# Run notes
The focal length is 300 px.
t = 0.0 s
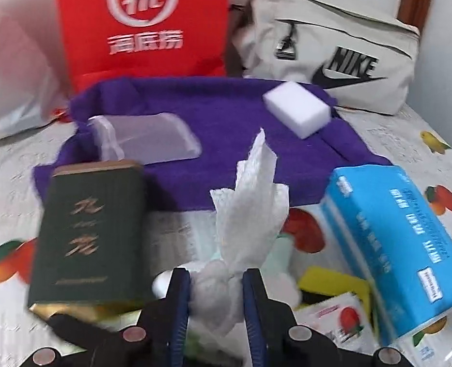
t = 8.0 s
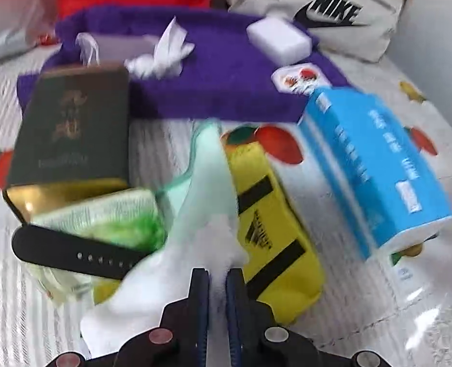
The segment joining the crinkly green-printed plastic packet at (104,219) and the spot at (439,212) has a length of 10 inches.
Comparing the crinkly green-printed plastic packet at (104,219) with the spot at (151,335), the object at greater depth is the crinkly green-printed plastic packet at (104,219).
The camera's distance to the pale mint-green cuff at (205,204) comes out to 6 inches.
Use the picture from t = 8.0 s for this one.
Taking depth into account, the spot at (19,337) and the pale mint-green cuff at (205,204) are 6 inches apart.
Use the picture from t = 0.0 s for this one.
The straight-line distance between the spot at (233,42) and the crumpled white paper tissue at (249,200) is 15 inches.
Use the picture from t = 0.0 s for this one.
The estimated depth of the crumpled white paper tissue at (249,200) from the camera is 6 inches.
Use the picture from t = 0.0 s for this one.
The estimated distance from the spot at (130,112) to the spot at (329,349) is 15 inches.
